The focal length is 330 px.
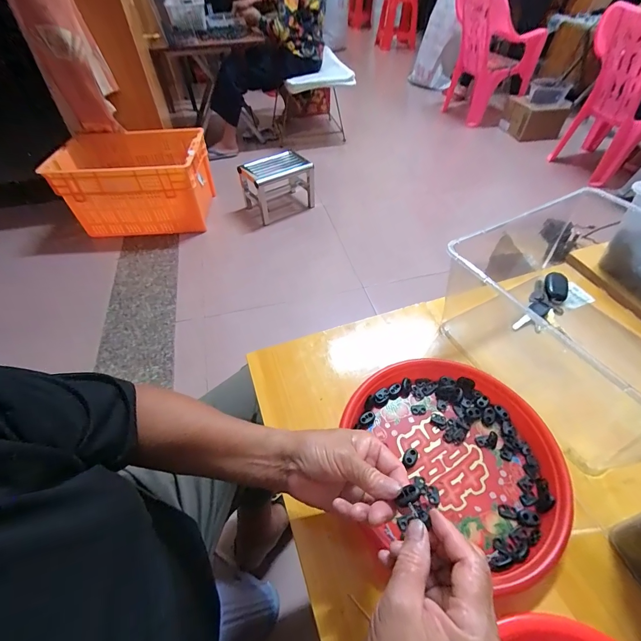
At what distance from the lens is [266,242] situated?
168.4cm

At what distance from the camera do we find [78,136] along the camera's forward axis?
165.9 cm

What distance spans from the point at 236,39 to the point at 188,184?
1302 millimetres

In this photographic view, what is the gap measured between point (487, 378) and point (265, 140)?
272.2 centimetres

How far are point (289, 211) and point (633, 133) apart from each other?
1938mm

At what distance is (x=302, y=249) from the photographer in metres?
1.79

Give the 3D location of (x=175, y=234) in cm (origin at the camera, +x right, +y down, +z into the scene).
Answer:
(-68.2, -40.5, 155.7)

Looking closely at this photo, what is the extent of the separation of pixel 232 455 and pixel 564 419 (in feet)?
1.34

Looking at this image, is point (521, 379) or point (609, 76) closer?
point (521, 379)

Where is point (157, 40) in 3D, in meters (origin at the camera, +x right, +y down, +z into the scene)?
(-0.938, -1.615, 1.906)

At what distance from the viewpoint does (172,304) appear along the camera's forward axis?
3.979 ft

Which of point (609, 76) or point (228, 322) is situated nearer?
point (228, 322)

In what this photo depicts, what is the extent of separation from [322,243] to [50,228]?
136.0cm

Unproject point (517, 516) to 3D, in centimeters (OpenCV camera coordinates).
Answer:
(20.5, 20.3, 34.2)

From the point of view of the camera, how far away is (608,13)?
159.8 centimetres

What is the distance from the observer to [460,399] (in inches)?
16.58

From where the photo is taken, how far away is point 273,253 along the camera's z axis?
1.77 m

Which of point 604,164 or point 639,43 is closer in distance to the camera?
point 639,43

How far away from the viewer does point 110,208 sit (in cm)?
146.9

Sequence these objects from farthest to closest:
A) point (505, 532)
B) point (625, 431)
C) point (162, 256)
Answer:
point (162, 256)
point (625, 431)
point (505, 532)

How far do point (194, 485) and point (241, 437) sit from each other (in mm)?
206

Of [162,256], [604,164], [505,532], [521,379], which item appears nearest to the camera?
[505,532]

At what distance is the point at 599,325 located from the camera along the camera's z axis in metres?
0.52
